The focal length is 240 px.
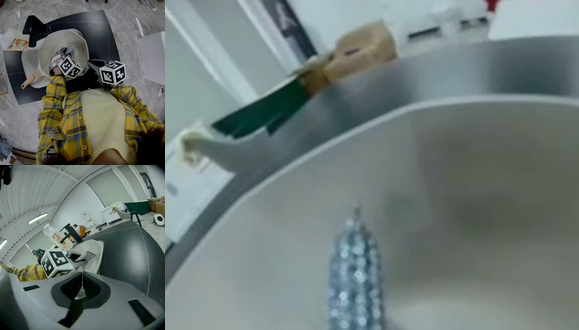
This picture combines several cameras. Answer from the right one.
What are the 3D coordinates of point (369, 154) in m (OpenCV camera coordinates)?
(-0.002, -0.006, 0.136)

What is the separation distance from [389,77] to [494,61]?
10.5 centimetres

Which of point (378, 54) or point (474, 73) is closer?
point (474, 73)

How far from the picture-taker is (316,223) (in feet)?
0.46

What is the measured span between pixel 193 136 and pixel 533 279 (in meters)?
1.18

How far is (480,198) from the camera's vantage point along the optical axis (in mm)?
125

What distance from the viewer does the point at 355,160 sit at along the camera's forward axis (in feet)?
0.45

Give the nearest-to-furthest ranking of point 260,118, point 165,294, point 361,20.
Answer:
1. point 165,294
2. point 260,118
3. point 361,20

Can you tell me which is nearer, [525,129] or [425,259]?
[525,129]

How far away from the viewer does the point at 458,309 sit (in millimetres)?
121

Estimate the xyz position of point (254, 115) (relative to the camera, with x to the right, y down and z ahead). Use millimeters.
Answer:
(-1187, -566, 2415)

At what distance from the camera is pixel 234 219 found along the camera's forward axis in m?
0.13

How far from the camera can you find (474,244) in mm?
130

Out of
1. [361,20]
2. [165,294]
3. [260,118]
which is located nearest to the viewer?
[165,294]

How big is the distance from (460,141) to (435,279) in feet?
0.27

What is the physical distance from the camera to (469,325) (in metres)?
0.11

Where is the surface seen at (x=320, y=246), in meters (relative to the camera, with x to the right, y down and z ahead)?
(-0.031, 0.049, 0.138)

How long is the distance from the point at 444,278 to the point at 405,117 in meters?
0.10

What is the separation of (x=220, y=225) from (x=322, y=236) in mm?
67

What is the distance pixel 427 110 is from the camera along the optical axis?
0.13 m

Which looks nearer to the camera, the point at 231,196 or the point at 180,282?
the point at 180,282

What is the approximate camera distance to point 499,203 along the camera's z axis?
119 millimetres

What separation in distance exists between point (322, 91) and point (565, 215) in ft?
1.04
